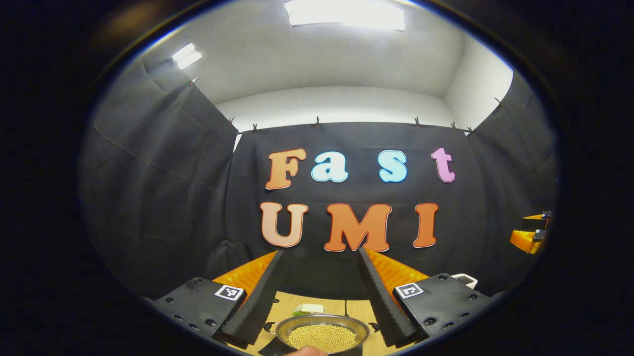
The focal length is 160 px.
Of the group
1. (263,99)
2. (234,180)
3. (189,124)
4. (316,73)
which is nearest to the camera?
(189,124)

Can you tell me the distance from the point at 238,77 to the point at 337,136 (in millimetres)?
2551

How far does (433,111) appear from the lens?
72.64 inches

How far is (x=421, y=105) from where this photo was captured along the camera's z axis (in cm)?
194.9

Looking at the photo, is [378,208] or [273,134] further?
[273,134]

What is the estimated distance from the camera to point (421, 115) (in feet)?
6.220

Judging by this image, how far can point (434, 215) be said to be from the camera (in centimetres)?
69.5

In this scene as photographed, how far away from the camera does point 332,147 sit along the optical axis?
104.5 centimetres

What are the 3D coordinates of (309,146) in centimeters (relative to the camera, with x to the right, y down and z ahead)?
(-4.8, -25.9, 109.1)

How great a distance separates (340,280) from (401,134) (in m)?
1.156

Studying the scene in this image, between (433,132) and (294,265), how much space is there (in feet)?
4.677

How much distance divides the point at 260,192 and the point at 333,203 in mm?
503

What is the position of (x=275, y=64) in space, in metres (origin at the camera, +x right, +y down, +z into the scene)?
(-0.658, -2.096, 1.825)

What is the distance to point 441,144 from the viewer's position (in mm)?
835

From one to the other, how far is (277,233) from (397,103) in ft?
8.808

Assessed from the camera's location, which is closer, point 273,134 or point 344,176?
point 344,176

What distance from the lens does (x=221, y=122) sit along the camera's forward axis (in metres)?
1.102

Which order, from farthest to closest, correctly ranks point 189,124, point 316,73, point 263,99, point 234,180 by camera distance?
point 263,99 → point 316,73 → point 234,180 → point 189,124

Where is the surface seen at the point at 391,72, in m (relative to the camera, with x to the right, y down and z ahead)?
(1.205, -1.939, 1.753)

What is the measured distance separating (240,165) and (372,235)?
106.2cm

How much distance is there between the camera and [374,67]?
5.745 feet

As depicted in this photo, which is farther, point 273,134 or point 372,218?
point 273,134

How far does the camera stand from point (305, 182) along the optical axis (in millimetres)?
973
